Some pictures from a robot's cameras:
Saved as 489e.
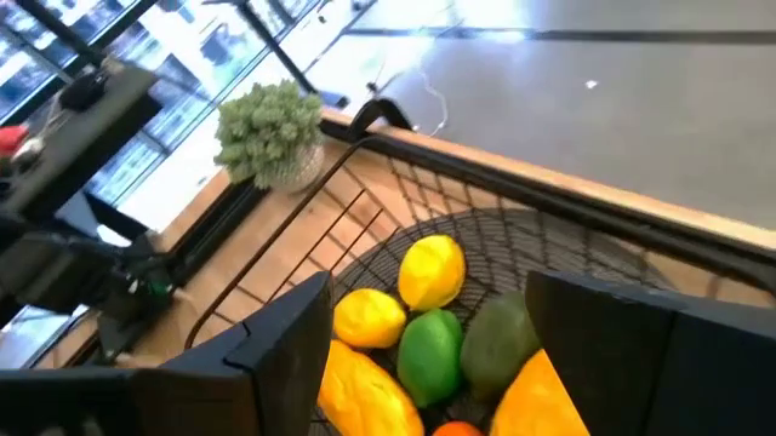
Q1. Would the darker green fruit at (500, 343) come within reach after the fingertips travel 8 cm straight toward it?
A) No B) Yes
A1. A

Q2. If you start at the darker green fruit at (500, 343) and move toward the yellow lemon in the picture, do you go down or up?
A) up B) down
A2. A

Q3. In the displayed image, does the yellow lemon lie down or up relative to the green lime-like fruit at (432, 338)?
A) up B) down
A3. A

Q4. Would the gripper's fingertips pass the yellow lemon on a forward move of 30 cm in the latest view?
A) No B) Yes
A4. B

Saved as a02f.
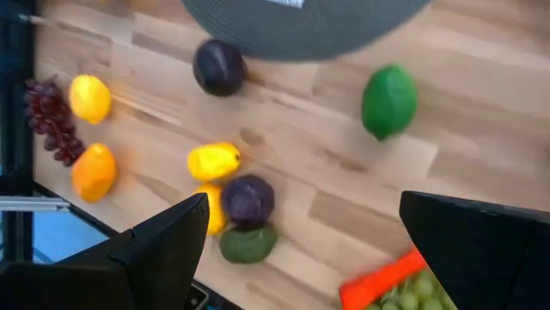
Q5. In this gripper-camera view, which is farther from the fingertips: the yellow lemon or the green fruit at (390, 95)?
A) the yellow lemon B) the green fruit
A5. A

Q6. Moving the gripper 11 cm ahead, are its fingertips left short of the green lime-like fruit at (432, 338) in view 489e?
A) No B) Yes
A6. B

